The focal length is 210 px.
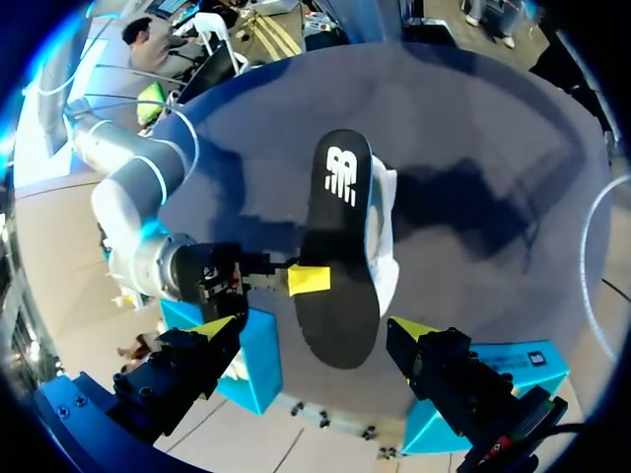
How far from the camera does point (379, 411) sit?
0.437 metres

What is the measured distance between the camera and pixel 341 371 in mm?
455

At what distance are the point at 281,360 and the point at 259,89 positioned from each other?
724 millimetres

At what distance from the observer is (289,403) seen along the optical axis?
66.55 inches

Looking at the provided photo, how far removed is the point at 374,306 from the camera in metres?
0.187

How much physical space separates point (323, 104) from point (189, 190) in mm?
460

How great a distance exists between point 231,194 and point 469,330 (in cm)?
63.5

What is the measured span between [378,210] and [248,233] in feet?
1.031

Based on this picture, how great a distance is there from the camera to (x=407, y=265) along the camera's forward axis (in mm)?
355

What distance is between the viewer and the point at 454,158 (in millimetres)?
285

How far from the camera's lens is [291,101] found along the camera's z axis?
1.238ft

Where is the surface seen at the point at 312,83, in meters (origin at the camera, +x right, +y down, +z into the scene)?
(-0.004, -0.336, 0.351)

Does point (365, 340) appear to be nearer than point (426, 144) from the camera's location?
Yes

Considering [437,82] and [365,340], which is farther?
[437,82]

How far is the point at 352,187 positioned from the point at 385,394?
53.7 centimetres

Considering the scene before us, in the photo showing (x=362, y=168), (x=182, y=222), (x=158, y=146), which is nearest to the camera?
(x=362, y=168)

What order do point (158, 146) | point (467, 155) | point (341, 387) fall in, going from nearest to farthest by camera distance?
point (158, 146) → point (467, 155) → point (341, 387)

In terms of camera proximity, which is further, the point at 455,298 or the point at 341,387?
the point at 341,387

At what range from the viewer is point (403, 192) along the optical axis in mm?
335

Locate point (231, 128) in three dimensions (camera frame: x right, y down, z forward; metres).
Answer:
(-0.211, -0.288, 0.448)

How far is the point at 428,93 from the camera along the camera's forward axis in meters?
0.272

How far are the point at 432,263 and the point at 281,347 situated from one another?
431 millimetres

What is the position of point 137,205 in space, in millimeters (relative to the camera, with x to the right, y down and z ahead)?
(-238, -48, 204)
